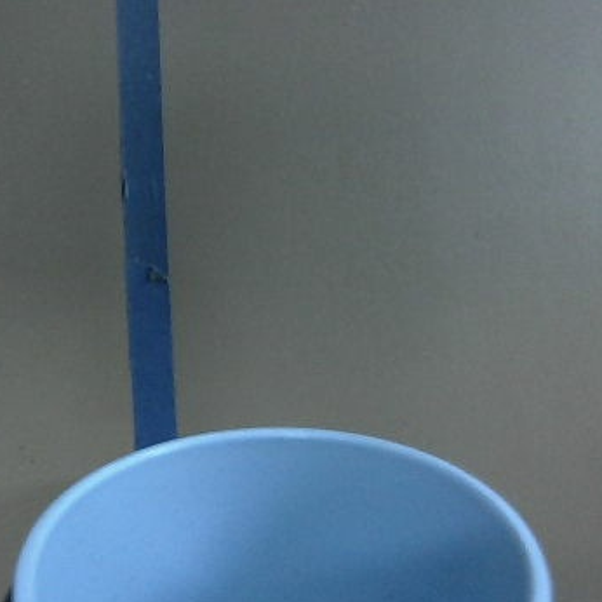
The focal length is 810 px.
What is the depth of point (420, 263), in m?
0.194
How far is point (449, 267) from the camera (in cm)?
19.5
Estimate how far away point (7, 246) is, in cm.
18.5
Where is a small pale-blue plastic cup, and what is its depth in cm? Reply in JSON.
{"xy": [244, 575], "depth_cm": 14.2}
